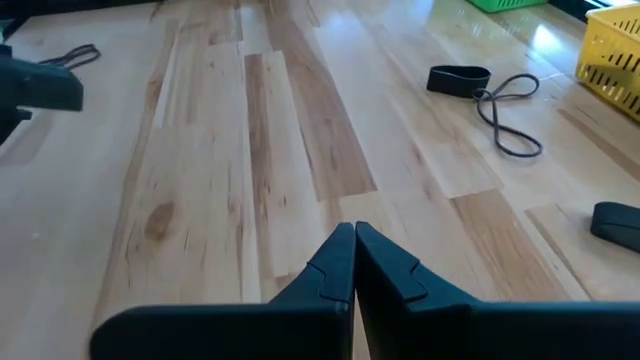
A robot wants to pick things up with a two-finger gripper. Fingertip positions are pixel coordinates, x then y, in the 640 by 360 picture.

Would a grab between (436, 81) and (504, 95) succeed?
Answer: No

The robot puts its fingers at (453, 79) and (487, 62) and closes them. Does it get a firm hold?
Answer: No

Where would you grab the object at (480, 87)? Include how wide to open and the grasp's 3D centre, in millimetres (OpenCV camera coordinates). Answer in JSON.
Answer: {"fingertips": [[458, 102], [495, 82]], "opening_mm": 52, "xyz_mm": [138, -81, 297]}

